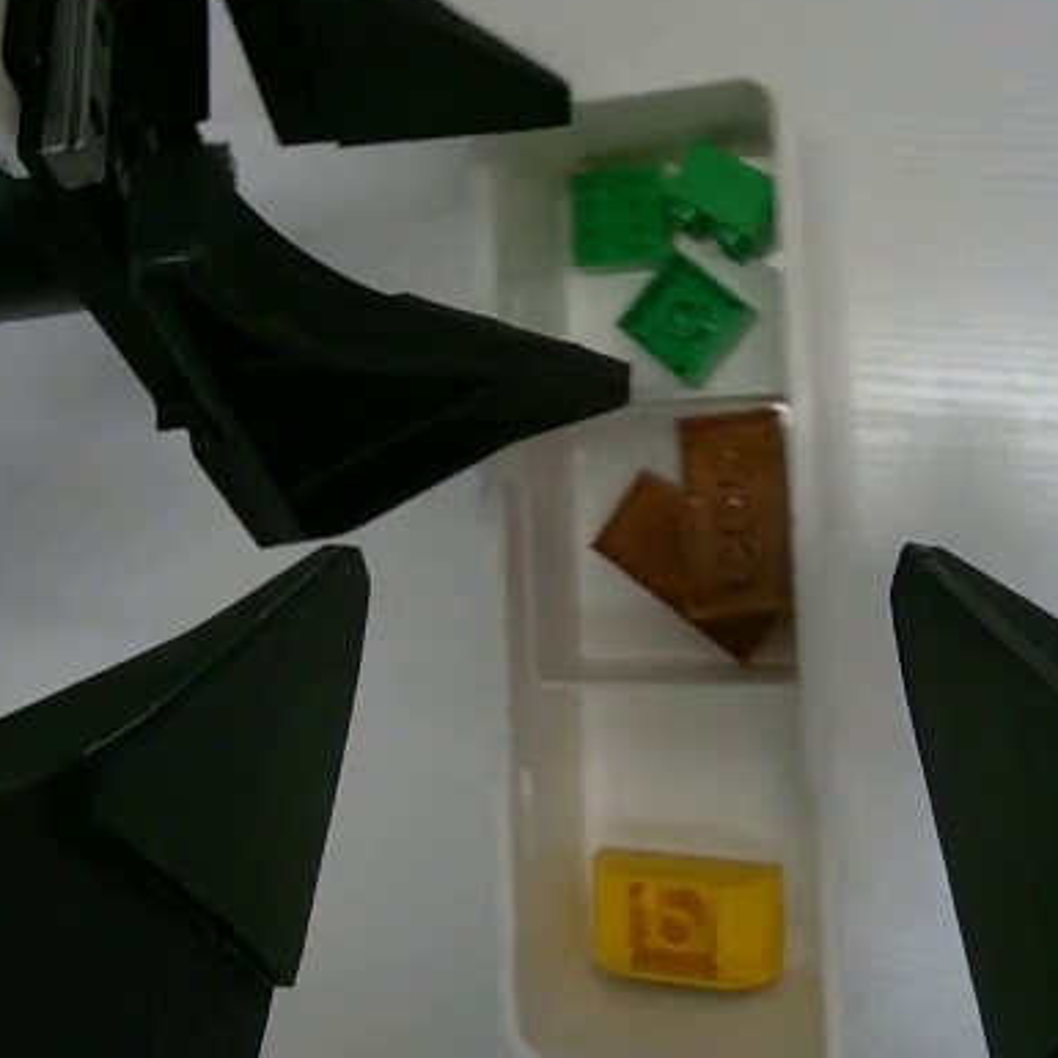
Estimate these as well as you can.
(1) Is the green brick at [619, 204] narrow enough for a 7 cm grip?
(A) No
(B) Yes
Solution: B
(2) With the gripper camera view in mind, would the green lego at [688, 317] be wider than 1.7 cm?
(A) No
(B) Yes
Solution: B
(3) From the green lego at [688, 317] to the green brick at [619, 204]: what is the 3D move in camera-relative left/right, up/down and forward/back?
(A) 2.2 cm left / 3.7 cm down / 0.7 cm forward
(B) 2.2 cm right / 3.7 cm up / 0.7 cm forward
(C) 2.2 cm left / 3.7 cm up / 0.7 cm forward
(D) 2.2 cm right / 3.7 cm down / 0.7 cm forward
Solution: C
